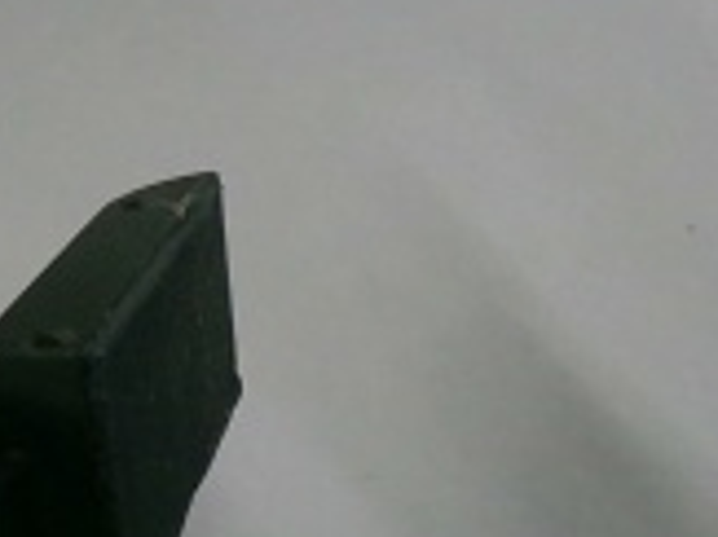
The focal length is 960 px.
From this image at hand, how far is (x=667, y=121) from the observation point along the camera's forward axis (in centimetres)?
16.9

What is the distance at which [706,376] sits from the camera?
0.145 meters

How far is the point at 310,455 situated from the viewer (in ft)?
0.487

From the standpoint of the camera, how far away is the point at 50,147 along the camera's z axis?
0.184 meters

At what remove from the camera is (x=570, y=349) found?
150mm

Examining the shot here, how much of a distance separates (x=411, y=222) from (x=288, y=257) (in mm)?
22

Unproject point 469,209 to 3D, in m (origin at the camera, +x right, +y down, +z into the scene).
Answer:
(0.019, -0.010, 0.165)

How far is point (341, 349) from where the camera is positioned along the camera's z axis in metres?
0.156

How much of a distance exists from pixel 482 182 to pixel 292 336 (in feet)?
0.140

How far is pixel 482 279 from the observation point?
159 millimetres

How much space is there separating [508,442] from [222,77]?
90mm

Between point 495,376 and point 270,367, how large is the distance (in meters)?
0.036

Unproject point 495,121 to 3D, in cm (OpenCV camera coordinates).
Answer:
(2.5, -2.7, 17.4)

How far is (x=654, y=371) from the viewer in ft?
0.482

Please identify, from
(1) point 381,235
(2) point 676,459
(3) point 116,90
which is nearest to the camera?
(2) point 676,459

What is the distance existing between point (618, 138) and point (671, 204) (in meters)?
0.016

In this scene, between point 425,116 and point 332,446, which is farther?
point 425,116

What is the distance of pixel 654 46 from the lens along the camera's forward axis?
0.177m

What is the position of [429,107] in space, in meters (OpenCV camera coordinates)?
(0.013, -0.030, 0.177)

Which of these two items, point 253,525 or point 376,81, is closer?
point 253,525

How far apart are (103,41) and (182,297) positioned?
0.119 meters

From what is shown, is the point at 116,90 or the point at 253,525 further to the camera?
the point at 116,90

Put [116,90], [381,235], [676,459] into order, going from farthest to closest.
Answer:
1. [116,90]
2. [381,235]
3. [676,459]
